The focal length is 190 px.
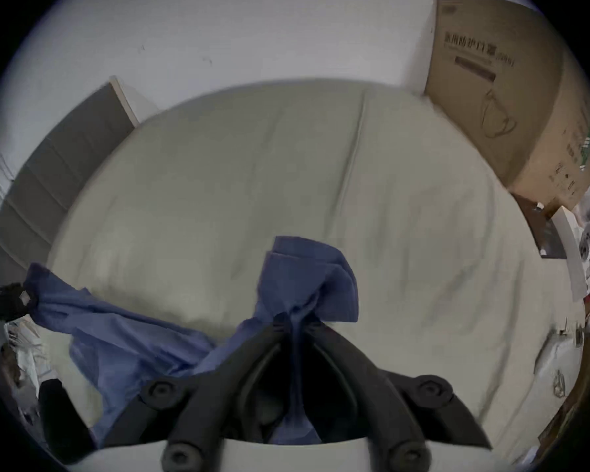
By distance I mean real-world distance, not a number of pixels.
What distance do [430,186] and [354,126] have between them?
194mm

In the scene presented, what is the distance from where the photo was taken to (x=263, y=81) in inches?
24.04

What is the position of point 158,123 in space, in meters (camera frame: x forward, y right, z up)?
(0.555, -0.568, 0.471)

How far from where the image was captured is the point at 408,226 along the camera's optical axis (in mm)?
199

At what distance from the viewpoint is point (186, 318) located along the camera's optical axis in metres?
0.17

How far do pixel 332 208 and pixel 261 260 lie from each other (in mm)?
103

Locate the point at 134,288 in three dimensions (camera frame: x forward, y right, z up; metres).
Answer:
(0.189, -0.221, -0.072)

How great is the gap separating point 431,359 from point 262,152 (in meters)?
0.36

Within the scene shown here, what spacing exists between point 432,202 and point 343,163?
143 mm

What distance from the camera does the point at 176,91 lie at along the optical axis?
61.7 cm

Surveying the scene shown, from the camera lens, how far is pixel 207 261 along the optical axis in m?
0.20

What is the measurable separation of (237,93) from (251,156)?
505 millimetres

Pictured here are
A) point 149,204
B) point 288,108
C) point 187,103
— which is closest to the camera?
point 149,204

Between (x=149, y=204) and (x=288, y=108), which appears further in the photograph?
(x=288, y=108)

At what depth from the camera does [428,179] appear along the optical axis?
0.779 ft

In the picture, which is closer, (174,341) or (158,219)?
(174,341)

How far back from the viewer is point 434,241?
0.19 m

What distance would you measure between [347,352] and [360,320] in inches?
3.95

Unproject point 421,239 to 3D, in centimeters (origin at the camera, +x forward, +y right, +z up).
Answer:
(18.9, 14.9, -0.3)

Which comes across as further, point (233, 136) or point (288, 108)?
point (288, 108)

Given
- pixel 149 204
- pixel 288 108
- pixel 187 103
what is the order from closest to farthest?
pixel 149 204, pixel 288 108, pixel 187 103

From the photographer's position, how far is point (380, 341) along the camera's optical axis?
0.467ft

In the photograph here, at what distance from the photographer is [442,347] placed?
126 mm
